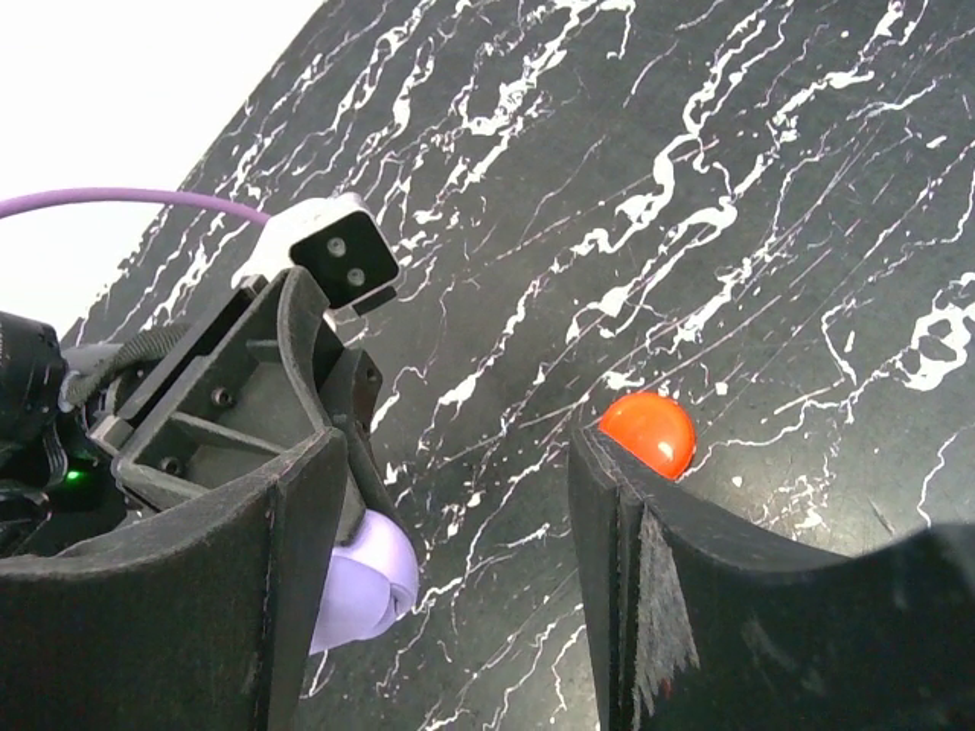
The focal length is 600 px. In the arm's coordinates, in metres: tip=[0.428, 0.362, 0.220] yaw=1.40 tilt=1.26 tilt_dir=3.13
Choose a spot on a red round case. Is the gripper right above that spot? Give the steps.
Red round case: at (648, 431)
Spot straight below the gripper: (627, 515)
Error right in the picture ≈ 0.020 m
Error up in the picture ≈ 0.038 m
Picture right, in the arm's axes = (cos(yaw), sin(yaw)) = (cos(1.40), sin(1.40)) = (0.170, 0.985)
Picture up, in the arm's axes = (-sin(yaw), cos(yaw)) = (-0.985, 0.170)
Move = error right · picture right + error up · picture up = 0.020 · (0.170, 0.985) + 0.038 · (-0.985, 0.170) = (-0.034, 0.026) m
Target = tip + move = (0.428, 0.362) + (-0.034, 0.026) = (0.394, 0.388) m
Length of the move = √((-0.034)² + 0.026²) = 0.043 m
Lined up (within 0.02 m)? 0.043 ≥ 0.02, so no
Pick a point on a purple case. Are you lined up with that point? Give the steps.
Purple case: at (363, 580)
Spot straight below the gripper: (627, 515)
Error right in the picture ≈ -0.027 m
Error up in the picture ≈ -0.034 m
Picture right, in the arm's axes = (cos(yaw), sin(yaw)) = (cos(1.40), sin(1.40)) = (0.170, 0.985)
Picture up, in the arm's axes = (-sin(yaw), cos(yaw)) = (-0.985, 0.170)
Move = error right · picture right + error up · picture up = -0.027 · (0.170, 0.985) + (-0.034) · (-0.985, 0.170) = (0.029, -0.032) m
Target = tip + move = (0.428, 0.362) + (0.029, -0.032) = (0.457, 0.330) m
Length of the move = √(0.029² + (-0.032)²) = 0.043 m
Lined up (within 0.02 m)? 0.043 ≥ 0.02, so no
